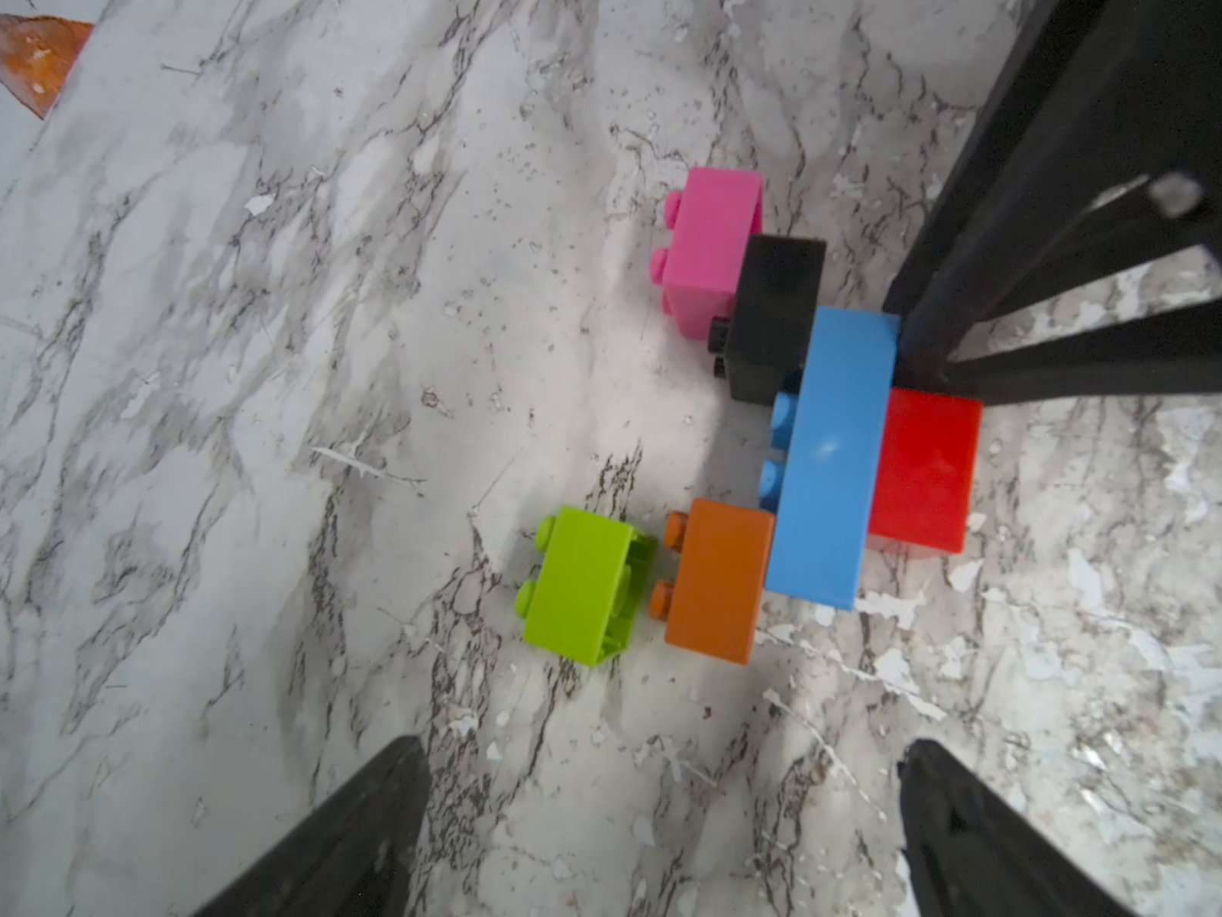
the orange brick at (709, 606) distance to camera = 11.5cm.
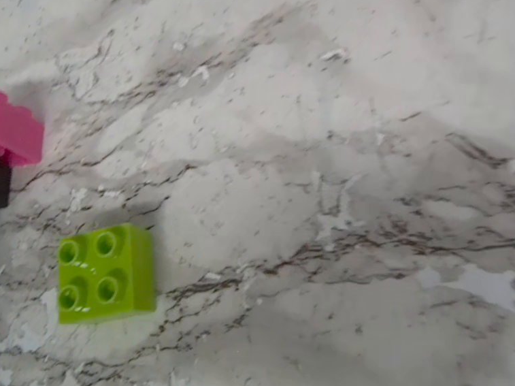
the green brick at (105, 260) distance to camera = 17.6cm.
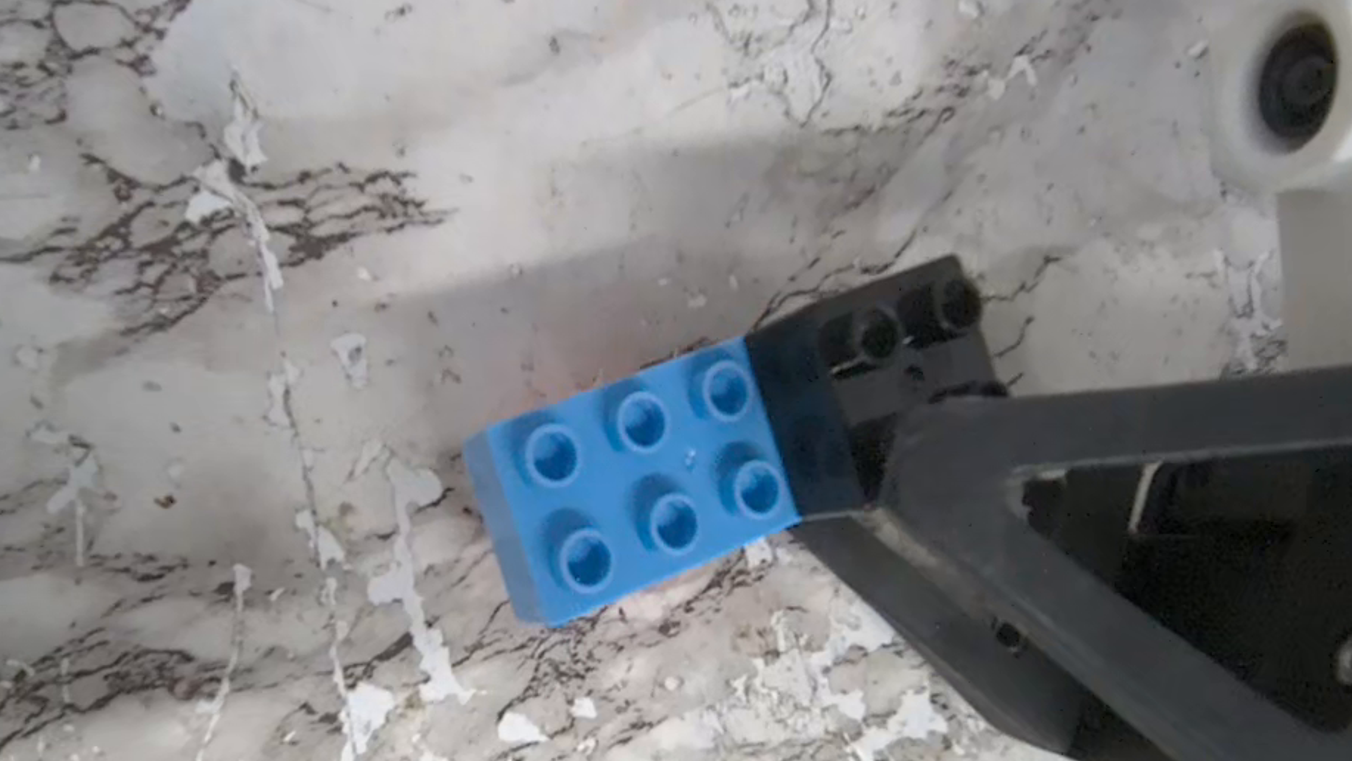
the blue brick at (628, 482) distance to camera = 16.7cm.
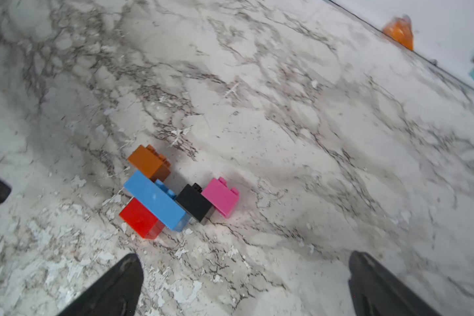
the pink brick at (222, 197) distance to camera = 20.8cm.
